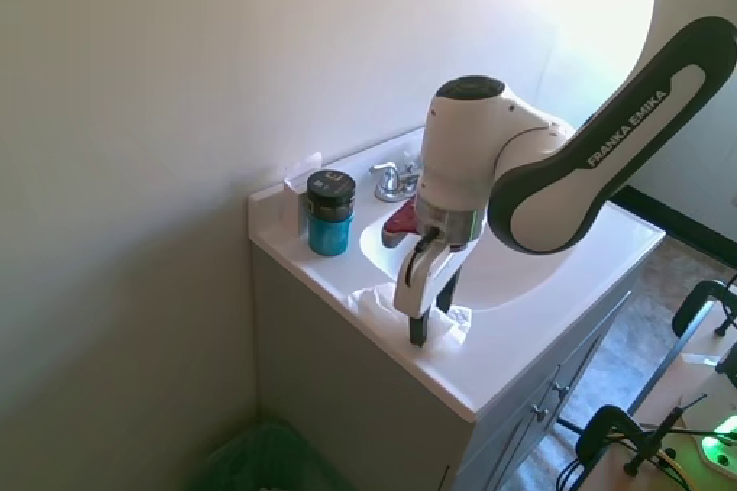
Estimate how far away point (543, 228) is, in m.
0.53
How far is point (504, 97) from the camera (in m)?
0.57
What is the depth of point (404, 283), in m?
0.65
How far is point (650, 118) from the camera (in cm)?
48.0
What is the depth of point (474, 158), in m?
0.59
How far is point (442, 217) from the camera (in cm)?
64.3
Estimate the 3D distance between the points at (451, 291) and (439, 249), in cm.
15.9
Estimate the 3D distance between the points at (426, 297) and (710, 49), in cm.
36.4
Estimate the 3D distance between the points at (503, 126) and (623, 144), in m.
0.14
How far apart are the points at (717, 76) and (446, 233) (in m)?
0.30
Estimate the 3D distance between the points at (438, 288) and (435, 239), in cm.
7.2
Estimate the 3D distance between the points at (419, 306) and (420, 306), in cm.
0.3
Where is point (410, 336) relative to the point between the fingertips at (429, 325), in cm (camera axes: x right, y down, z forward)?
-2.8, 1.2, -4.0
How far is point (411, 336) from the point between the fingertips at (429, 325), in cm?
5.1
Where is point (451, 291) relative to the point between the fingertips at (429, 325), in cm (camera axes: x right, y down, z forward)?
3.1, -4.7, 0.1
